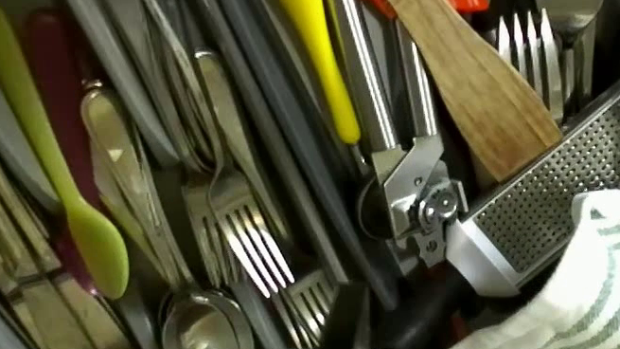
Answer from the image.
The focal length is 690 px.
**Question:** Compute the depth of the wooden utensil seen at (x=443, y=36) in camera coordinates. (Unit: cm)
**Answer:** 38.1

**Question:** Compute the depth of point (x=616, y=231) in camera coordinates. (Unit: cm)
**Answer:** 38.4

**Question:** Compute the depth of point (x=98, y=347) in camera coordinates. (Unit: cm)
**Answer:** 43.0

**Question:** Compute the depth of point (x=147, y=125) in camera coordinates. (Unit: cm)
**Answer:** 37.0

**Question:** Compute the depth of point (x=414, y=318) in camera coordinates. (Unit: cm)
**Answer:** 42.4

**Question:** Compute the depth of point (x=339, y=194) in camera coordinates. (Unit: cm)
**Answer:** 41.0

